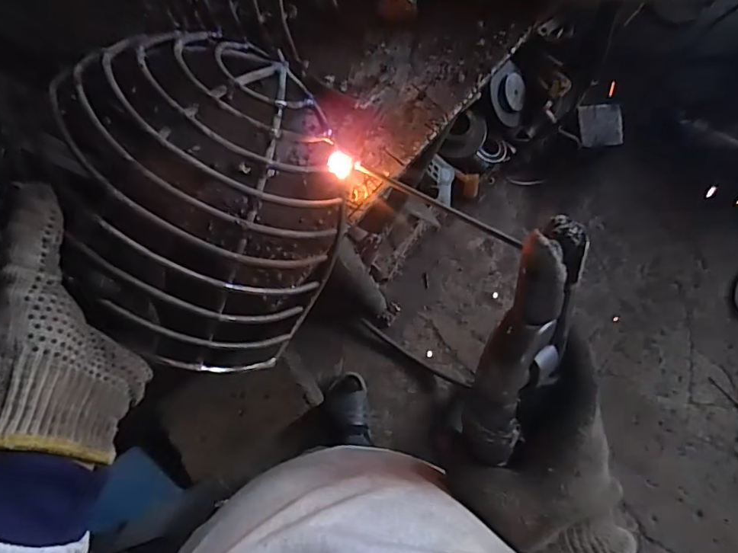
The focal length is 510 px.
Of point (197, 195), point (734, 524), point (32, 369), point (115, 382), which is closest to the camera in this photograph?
point (32, 369)

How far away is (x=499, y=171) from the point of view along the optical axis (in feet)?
4.079

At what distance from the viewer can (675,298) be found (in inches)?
45.57

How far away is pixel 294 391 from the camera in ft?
3.631

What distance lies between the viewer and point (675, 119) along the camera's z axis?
114.8 centimetres

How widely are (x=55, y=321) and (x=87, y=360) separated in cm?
2.6

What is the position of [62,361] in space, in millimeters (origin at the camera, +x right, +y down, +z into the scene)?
(-157, 44, 273)

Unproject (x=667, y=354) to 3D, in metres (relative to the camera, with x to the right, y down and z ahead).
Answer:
(0.688, 0.180, 1.147)

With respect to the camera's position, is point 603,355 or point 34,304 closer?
point 34,304

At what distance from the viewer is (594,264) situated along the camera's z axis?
47.69 inches

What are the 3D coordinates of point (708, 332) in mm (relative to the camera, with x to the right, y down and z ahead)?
(778, 128, 1135)

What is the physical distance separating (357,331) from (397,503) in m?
0.933

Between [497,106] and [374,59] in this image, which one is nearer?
[374,59]

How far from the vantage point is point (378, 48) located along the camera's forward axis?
0.397 m

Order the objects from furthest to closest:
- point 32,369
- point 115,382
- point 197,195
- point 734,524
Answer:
point 734,524 > point 197,195 > point 115,382 > point 32,369

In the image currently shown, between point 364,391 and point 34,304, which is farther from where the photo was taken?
point 364,391

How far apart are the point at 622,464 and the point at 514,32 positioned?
3.489ft

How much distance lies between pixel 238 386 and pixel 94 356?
0.854 meters

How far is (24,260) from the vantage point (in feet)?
0.921

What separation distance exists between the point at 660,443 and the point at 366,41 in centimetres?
112.3

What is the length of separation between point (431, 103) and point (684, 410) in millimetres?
1087

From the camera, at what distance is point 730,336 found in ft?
3.702

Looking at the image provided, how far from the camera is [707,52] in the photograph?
4.175ft
